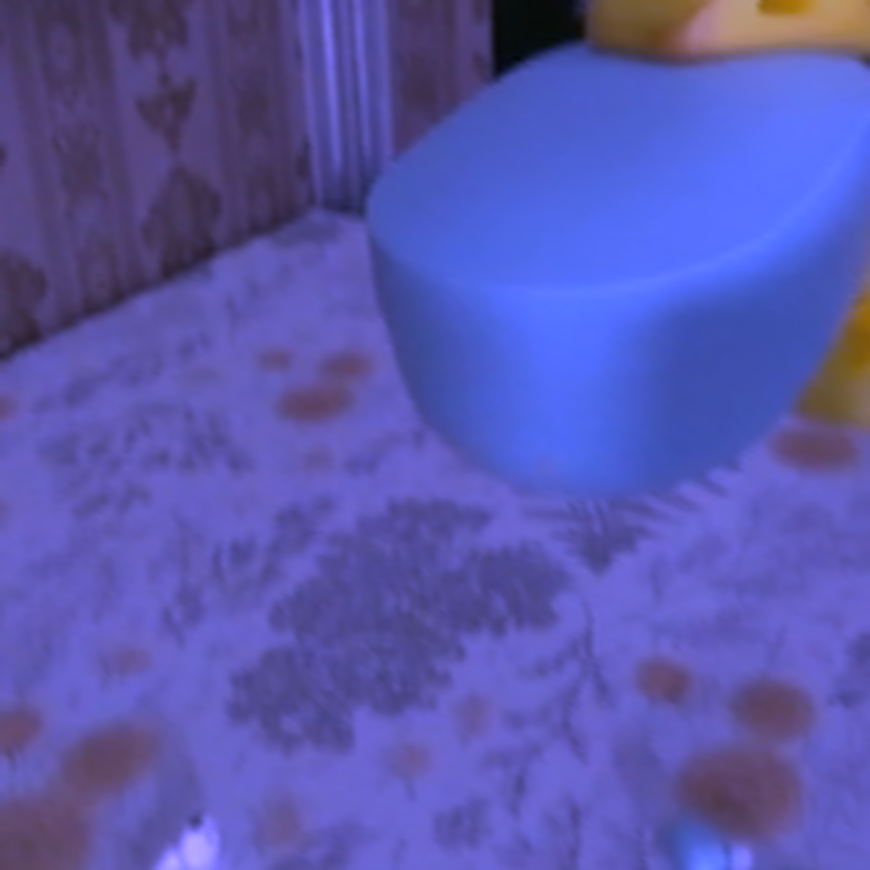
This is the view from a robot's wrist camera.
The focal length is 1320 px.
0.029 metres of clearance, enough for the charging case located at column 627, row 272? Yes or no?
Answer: no
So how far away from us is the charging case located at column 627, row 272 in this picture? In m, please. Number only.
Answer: 0.103
